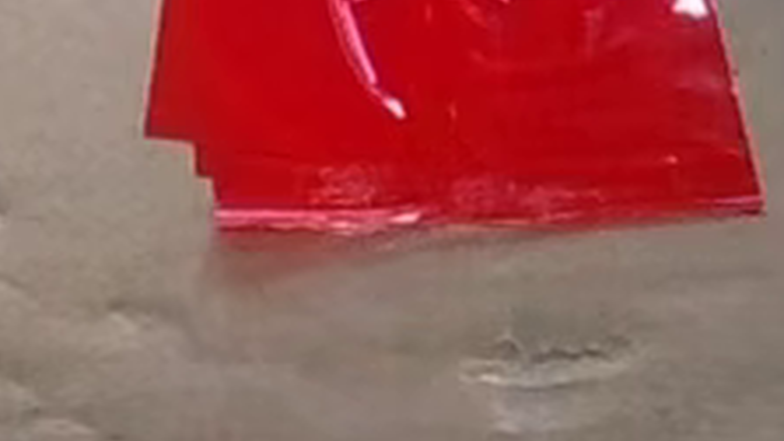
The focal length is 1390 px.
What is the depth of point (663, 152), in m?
0.116
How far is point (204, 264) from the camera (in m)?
0.112
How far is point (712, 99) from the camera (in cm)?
11.8
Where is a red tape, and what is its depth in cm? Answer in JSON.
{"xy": [421, 33], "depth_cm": 10.9}
